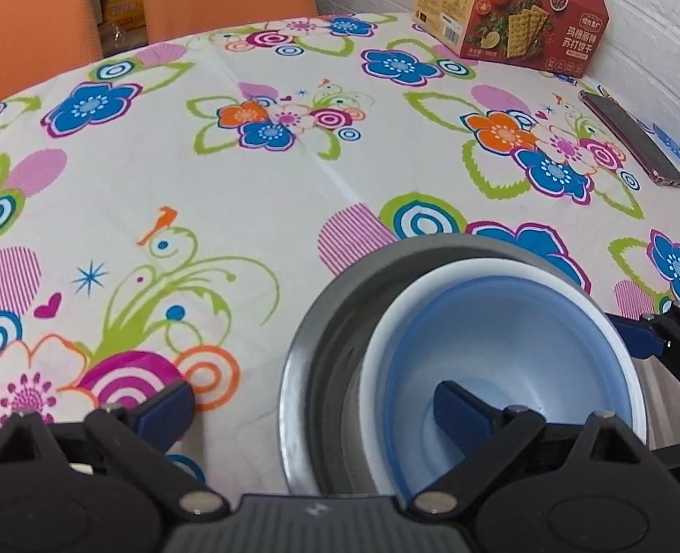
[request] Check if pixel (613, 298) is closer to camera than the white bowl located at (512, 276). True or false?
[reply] false
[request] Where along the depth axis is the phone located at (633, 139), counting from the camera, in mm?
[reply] Maybe 343 mm.
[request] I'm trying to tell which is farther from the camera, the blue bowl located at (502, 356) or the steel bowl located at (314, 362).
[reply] Looks like the blue bowl.
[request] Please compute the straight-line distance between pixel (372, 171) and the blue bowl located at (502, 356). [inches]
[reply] Just about 5.4 in.
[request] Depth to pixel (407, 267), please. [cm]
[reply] Maybe 14.5 cm.
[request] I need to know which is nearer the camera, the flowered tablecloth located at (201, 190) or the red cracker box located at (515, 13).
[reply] The flowered tablecloth is the nearer one.
